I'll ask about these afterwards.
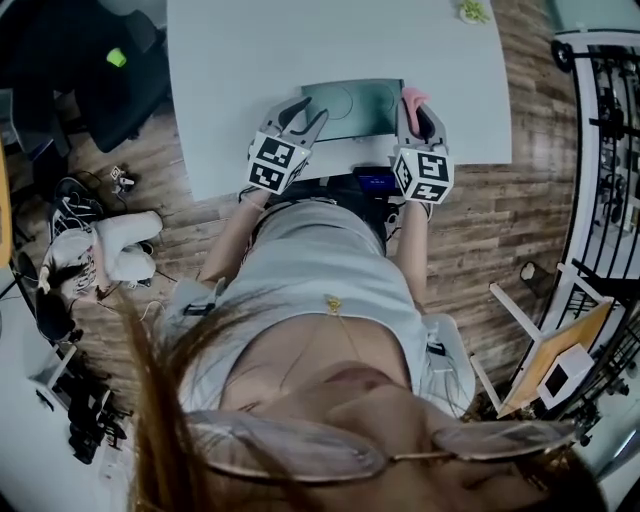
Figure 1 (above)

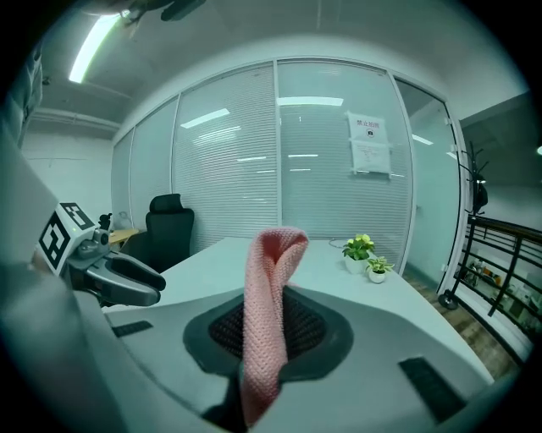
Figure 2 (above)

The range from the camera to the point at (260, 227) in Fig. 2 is 949 mm.
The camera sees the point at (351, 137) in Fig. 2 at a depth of 713 mm.
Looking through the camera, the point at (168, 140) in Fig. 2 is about 968 mm away.
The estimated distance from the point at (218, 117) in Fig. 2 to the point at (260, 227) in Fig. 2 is 996 mm.
